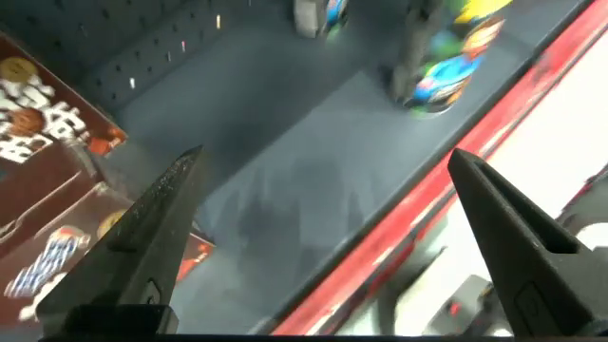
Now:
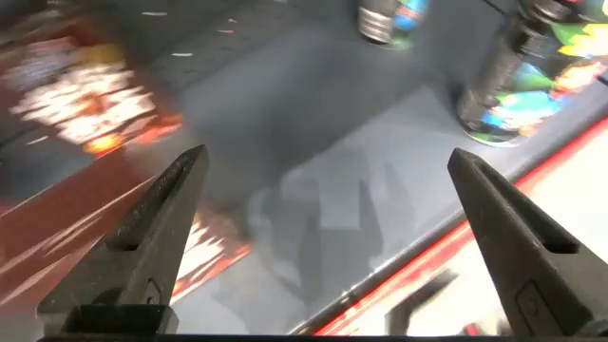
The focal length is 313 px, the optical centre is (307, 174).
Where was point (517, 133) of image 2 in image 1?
[446, 99]
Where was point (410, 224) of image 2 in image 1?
[365, 198]
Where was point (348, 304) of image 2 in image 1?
[314, 285]
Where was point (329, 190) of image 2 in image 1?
[284, 179]
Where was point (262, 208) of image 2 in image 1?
[221, 205]
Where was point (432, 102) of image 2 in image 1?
[370, 85]
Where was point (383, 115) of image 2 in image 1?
[327, 102]
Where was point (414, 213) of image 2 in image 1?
[367, 187]
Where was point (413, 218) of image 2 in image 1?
[367, 193]
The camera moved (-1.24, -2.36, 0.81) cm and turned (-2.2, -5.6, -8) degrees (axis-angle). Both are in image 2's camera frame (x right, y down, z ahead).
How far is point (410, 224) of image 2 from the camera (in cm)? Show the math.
Same point in image 1: (365, 198)
Lens distortion: small
Corrected for the turn = (365, 198) rotated by (2.2, 5.6, 8) degrees = (394, 197)
Disparity in y = 197 - 224 = -27 px
Pixels from centre = 197 - 174 = 23 px
Depth = (focal length * move down - pixels from centre * move ahead) / disparity = (313 * (-2.36) - 23 * 0.81) / (-27) = (-738.68 - 18.63) / (-27) = -757.31 / (-27) = 28.0 cm
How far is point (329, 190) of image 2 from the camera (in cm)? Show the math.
Same point in image 1: (284, 179)
Lens distortion: small
Corrected for the turn = (284, 179) rotated by (2.2, 5.6, 8) degrees = (315, 166)
Disparity in y = 166 - 190 = -24 px
Pixels from centre = 166 - 174 = -8 px
Depth = (focal length * move down - pixels from centre * move ahead) / disparity = (313 * (-2.36) - (-8) * 0.81) / (-24) = (-738.68 - (-6.48)) / (-24) = -732.2 / (-24) = 30.5 cm
